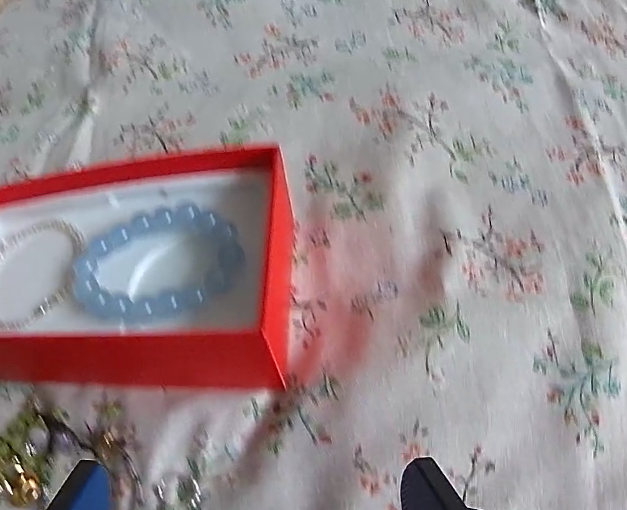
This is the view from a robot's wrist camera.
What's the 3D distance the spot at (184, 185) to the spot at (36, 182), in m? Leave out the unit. 0.083
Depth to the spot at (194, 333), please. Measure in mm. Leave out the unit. 154
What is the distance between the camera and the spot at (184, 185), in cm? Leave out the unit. 21.6
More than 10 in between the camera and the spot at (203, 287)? nope
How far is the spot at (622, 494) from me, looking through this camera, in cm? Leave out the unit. 15.1
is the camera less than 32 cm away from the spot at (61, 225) yep
